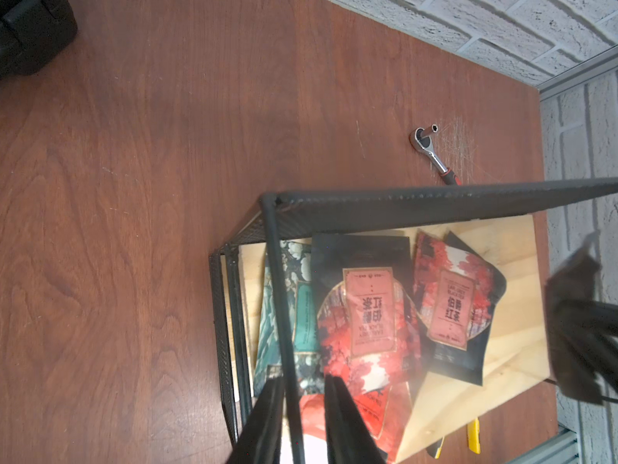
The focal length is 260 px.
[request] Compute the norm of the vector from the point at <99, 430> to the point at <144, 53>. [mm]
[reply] The distance is about 364 mm.
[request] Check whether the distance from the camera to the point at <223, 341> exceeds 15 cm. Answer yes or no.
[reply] Yes.
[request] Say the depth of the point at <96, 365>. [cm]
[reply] 25 cm from the camera.
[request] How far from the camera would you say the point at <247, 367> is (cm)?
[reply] 14 cm.
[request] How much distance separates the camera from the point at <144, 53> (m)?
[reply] 0.28 m.
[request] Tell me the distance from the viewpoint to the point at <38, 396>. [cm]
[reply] Around 23 cm.
